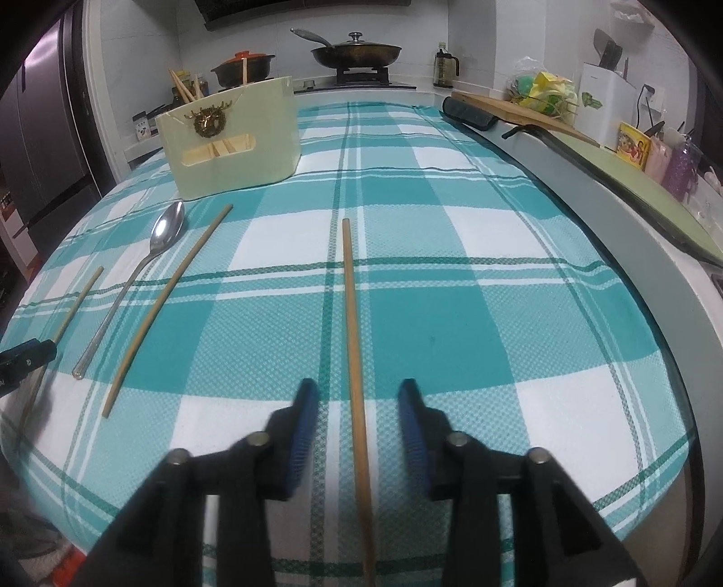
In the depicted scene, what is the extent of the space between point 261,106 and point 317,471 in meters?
0.311

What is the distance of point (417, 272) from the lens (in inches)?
6.98

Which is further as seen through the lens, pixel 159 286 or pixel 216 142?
pixel 216 142

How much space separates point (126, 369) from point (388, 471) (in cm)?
17.0

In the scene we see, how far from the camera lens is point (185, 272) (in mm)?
193

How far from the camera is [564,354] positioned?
129 mm

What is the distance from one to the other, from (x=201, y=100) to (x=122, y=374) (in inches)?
10.57

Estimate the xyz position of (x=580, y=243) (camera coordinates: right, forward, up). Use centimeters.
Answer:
(21.6, 19.8, 6.7)

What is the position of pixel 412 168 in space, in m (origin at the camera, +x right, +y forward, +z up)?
(0.067, 0.295, 0.172)

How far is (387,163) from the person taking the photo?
304 mm

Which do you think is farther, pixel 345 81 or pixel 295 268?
pixel 345 81

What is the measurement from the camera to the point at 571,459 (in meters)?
0.090

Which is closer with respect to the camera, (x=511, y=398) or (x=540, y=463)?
(x=540, y=463)

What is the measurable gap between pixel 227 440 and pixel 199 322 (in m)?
0.082

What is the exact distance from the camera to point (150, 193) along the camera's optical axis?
13.23 inches

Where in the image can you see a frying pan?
(356, 52)

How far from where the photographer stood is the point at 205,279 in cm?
18.4

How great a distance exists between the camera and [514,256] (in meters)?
0.185

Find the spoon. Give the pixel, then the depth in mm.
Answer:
(135, 275), 195 mm
